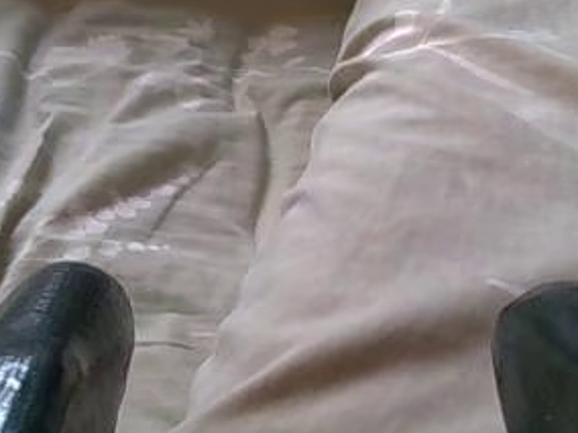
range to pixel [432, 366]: 25.1 centimetres
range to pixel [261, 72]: 56.0 centimetres
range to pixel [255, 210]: 46.6 centimetres
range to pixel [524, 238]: 29.8 centimetres
